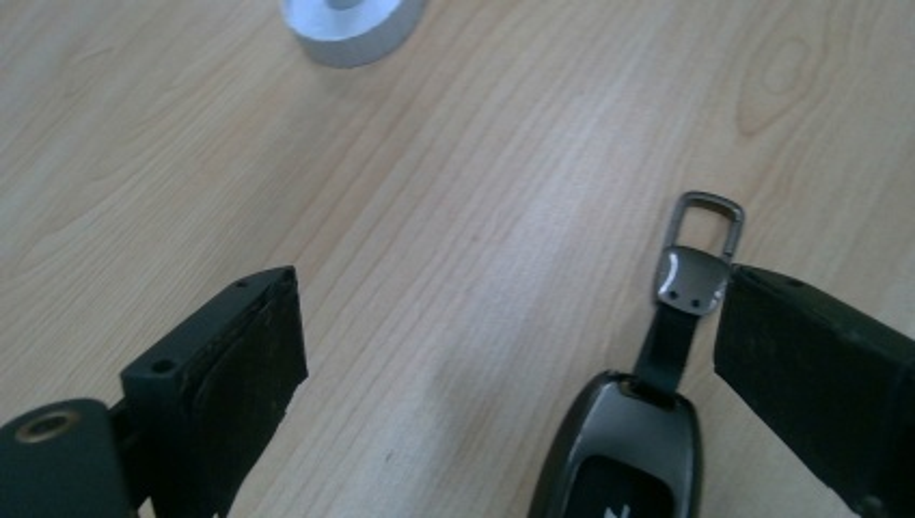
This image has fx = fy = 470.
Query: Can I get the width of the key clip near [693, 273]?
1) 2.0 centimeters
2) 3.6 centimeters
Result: 1) 2.0 centimeters
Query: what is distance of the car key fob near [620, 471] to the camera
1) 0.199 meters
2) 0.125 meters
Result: 2) 0.125 meters
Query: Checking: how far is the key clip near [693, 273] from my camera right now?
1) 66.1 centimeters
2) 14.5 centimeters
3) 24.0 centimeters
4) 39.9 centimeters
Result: 2) 14.5 centimeters
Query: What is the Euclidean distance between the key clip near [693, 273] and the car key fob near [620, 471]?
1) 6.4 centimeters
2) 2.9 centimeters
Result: 1) 6.4 centimeters
